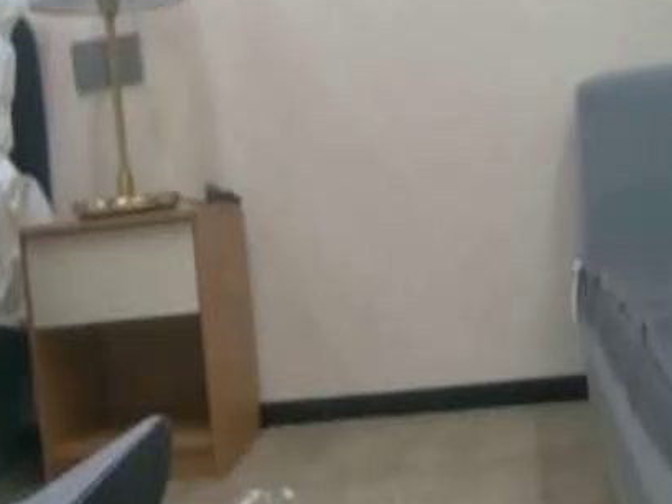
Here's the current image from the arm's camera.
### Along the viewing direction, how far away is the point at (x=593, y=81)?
175 cm.

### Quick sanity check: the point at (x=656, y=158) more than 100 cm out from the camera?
Yes.

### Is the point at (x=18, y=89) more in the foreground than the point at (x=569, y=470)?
No.

